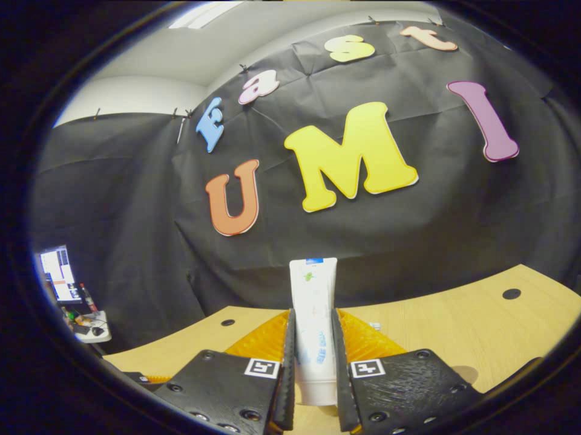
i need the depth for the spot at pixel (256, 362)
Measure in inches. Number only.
2.4
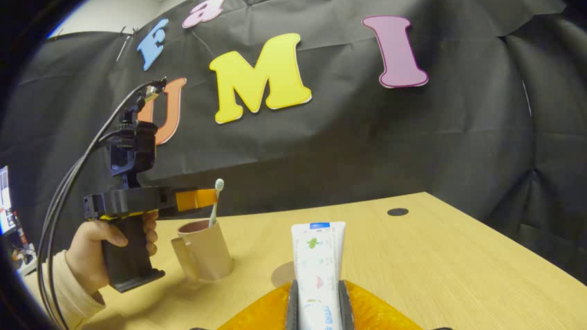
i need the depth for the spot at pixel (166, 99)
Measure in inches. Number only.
32.2
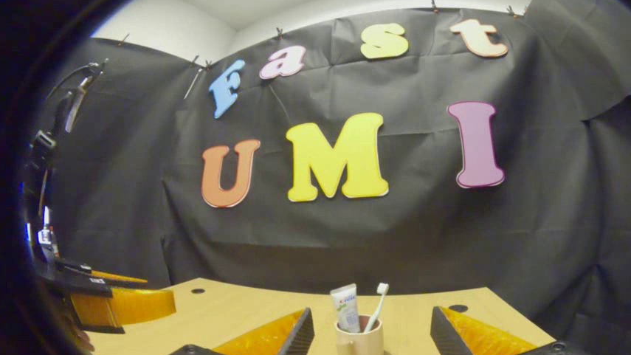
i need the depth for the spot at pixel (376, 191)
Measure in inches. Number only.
28.1
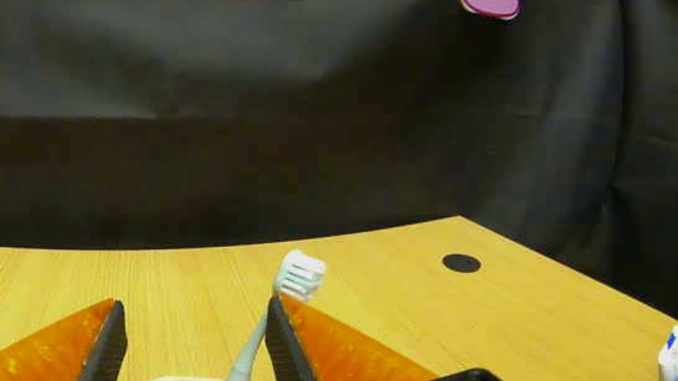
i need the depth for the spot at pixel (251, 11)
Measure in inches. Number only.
15.0
